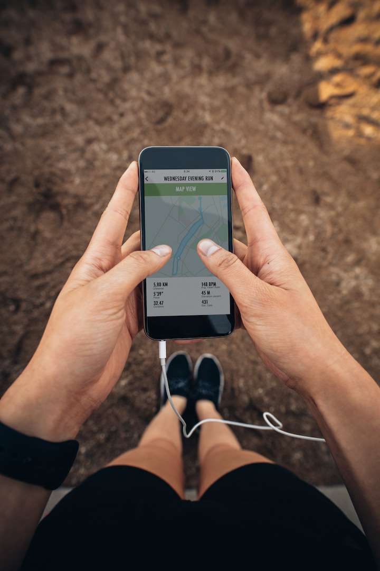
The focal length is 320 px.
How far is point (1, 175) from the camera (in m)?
0.331
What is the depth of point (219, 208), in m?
0.229
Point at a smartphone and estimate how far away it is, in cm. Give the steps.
Position in the image: (181, 226)
Endpoints: (183, 147), (188, 338)
Apparent size = √((188 - 183)² + (338 - 147)²) = 191 px
True size ≈ 13.6 cm
Distance = focal length × true size / apparent size = 320 × 13.6 / 191 = 22.8 cm
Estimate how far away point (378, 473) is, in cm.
17.8
